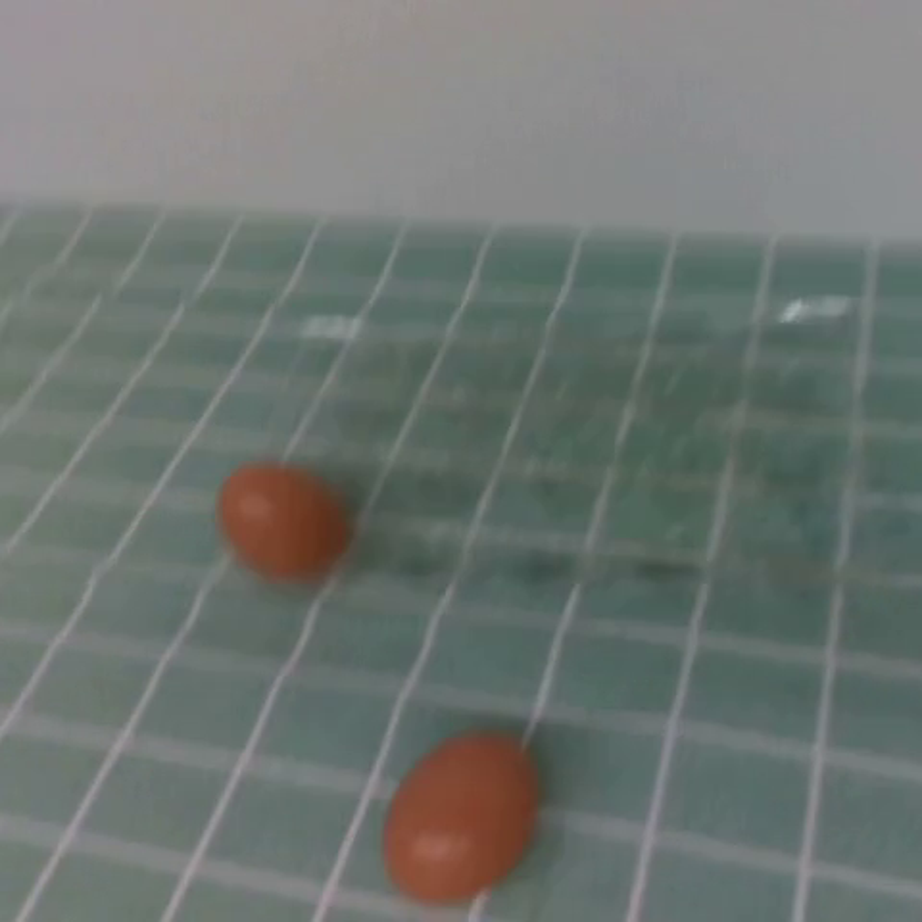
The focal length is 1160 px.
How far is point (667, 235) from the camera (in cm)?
56.8
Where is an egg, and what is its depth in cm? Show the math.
Position in the image: (463, 811)
Opposite edges: (387, 818), (534, 818)
Apparent size = 534 − 387 = 147 px
True size ≈ 4.4 cm
Depth = focal length × true size / apparent size = 1160 × 4.4 / 147 = 34.7 cm
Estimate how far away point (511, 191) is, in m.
0.57
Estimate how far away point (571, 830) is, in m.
0.37
